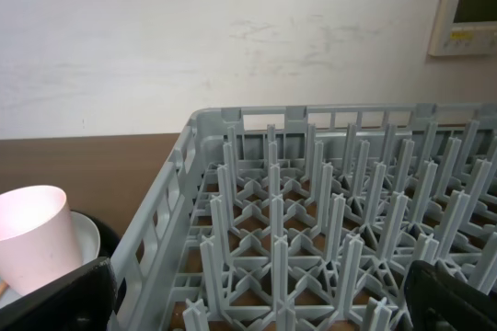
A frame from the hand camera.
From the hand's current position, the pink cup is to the left.
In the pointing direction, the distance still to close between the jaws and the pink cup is 6.3 in.
